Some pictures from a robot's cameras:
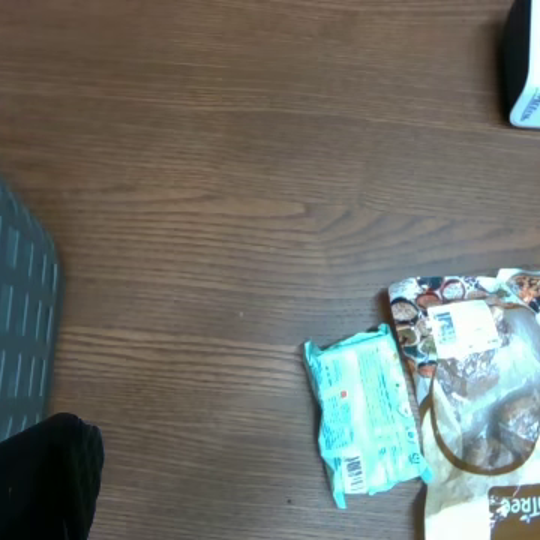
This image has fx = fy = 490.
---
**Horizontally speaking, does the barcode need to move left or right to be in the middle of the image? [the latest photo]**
Left.

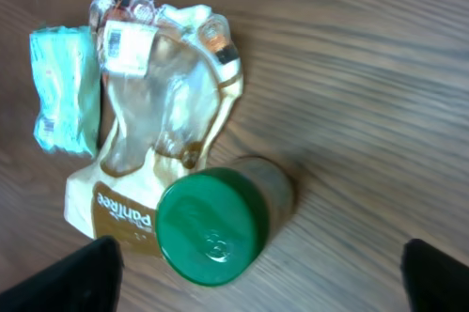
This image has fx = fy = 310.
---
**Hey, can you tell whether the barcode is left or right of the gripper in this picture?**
Left.

